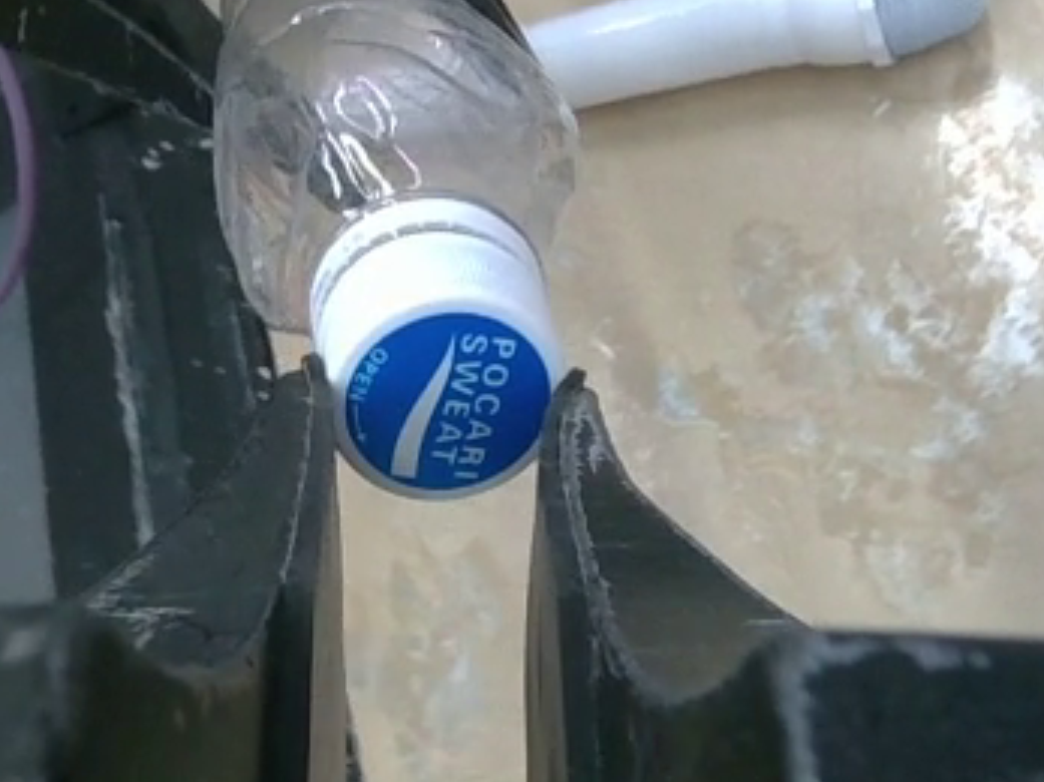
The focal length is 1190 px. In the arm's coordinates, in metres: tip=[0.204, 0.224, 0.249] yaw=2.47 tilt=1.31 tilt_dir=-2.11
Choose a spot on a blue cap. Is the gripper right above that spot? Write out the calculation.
Blue cap: pixel (437, 383)
Going straight down, the gripper lands at: (443, 407)
Gap right in the picture ≈ 0.006 m
Gap up in the picture ≈ -0.001 m
Picture right, in the arm's axes = (cos(yaw), sin(yaw)) = (cos(2.47), sin(2.47)) = (-0.783, 0.622)
Picture up, in the arm's axes = (-sin(yaw), cos(yaw)) = (-0.622, -0.783)
Move = gap right × picture right + gap up × picture up = 0.006 × (-0.783, 0.622) + (-0.001) × (-0.622, -0.783) = (-0.004, 0.005) m
Goal = tip + move = (0.204, 0.224) + (-0.004, 0.005) = (0.200, 0.229) m
Distance to move = √((-0.004)² + 0.005²) = 0.006 m
Lined up (within 0.02 m)? 0.006 < 0.02, so yes
